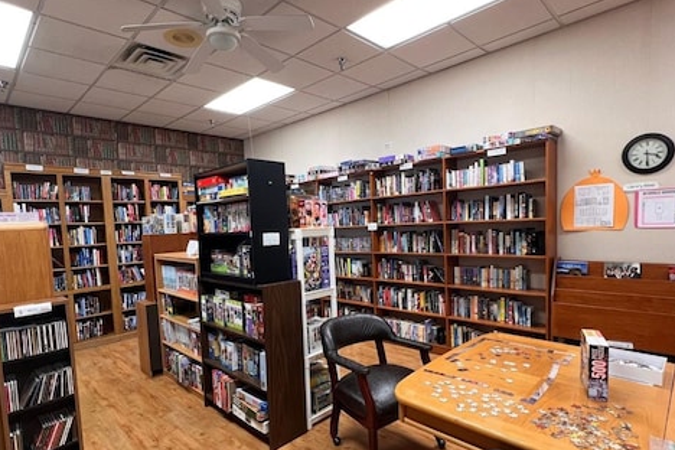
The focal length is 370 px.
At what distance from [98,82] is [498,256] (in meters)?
4.70

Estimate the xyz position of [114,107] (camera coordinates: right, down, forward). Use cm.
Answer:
(-303, -158, 490)

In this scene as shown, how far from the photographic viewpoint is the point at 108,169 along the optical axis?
536 centimetres

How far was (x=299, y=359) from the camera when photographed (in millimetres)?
2589

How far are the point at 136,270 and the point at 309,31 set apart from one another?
4255 mm

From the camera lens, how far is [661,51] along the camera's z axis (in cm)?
317

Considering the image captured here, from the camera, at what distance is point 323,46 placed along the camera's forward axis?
3.62 m

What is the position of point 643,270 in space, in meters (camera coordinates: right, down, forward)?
(2.51, 0.39, 3.16)

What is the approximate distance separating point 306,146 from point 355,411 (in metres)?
4.60

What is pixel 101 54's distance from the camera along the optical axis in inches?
136

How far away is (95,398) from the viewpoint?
319 centimetres

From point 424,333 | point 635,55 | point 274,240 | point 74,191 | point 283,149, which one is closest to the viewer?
point 274,240

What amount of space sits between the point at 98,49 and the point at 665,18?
4.75 m

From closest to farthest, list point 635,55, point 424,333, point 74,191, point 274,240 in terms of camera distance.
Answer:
point 274,240, point 635,55, point 424,333, point 74,191

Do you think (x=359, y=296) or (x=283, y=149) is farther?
(x=283, y=149)

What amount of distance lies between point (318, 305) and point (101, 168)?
4373 mm

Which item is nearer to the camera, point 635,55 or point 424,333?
point 635,55

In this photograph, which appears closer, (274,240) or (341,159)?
(274,240)

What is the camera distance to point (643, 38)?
3237mm

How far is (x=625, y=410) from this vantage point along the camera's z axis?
4.54ft

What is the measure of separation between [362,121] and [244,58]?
2.00 metres

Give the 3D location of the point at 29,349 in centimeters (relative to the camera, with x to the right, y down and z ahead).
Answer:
(-148, 60, 162)

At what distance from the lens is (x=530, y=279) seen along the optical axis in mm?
3776
